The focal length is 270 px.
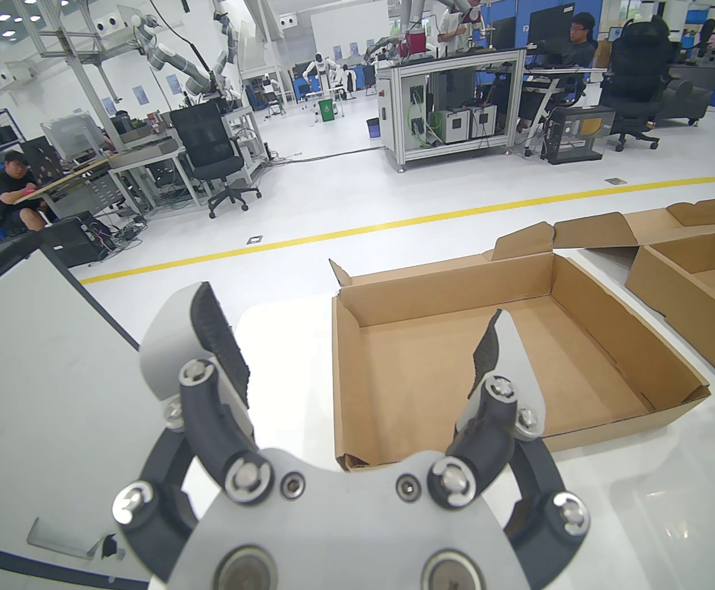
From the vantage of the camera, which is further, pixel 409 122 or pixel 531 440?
pixel 409 122

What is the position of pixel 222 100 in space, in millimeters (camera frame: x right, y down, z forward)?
(-1560, -2259, 3010)

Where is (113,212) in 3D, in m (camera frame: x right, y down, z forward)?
(-3.234, -1.096, 3.364)

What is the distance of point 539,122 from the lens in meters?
2.722

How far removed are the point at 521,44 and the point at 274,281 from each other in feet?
11.450

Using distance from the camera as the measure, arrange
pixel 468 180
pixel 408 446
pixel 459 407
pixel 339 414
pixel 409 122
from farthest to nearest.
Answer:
pixel 409 122 → pixel 468 180 → pixel 459 407 → pixel 408 446 → pixel 339 414

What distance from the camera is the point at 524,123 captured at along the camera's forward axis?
298.4 cm

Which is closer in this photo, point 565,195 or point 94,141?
point 565,195

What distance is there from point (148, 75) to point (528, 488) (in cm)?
520.3

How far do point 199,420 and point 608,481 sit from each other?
1.090ft

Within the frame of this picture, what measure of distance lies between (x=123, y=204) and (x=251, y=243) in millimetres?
2615

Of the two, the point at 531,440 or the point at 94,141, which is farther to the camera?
the point at 94,141

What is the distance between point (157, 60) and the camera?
2.488 m

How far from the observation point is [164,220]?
302.6 cm

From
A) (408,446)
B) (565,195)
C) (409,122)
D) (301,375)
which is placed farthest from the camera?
(409,122)

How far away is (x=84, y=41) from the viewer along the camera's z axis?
278.5 cm

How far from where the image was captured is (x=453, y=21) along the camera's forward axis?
235.3 cm

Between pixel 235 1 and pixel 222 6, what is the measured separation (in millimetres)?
742

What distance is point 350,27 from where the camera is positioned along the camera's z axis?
5096 mm

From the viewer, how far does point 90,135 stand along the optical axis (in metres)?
3.101

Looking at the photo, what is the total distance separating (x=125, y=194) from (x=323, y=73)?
4935 millimetres

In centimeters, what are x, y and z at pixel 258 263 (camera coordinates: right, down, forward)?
(-73.0, -23.1, 198.9)

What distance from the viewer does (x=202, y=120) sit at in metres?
2.649
